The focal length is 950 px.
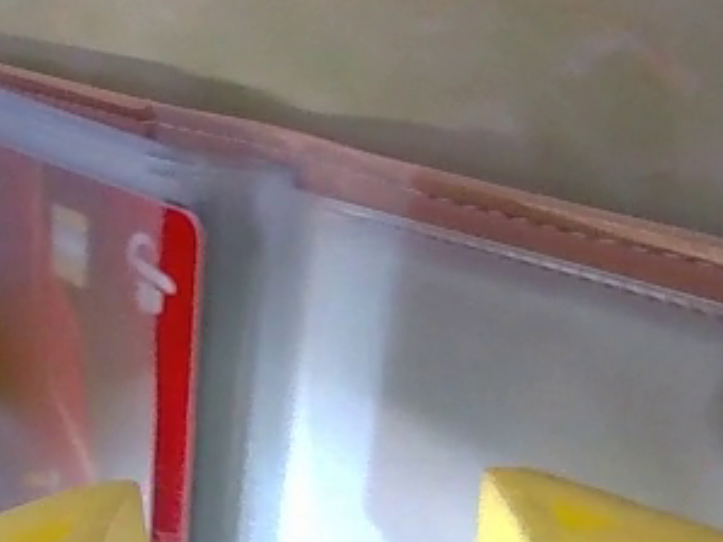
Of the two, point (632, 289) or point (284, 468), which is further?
point (284, 468)

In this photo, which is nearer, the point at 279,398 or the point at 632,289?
the point at 632,289

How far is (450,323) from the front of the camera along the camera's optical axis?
11.3 cm

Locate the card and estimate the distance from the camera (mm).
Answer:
[81,342], 152 mm

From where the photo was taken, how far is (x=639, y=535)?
0.080m

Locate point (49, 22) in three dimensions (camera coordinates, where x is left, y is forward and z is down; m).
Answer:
(0.051, 0.146, -0.040)

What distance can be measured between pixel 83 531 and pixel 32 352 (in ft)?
0.290

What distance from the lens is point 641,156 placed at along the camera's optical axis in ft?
0.319

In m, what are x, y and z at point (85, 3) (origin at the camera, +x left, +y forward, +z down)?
(0.043, 0.140, -0.041)

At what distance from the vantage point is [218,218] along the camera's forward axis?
0.428 ft

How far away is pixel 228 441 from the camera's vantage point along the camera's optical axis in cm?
13.8

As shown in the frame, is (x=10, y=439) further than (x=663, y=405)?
Yes

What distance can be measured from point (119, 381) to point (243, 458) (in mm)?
25

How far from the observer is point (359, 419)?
124 millimetres

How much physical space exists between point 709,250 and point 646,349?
12 mm

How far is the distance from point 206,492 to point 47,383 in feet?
0.127

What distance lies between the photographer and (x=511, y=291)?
0.108m

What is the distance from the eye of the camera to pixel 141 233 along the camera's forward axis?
0.138 meters
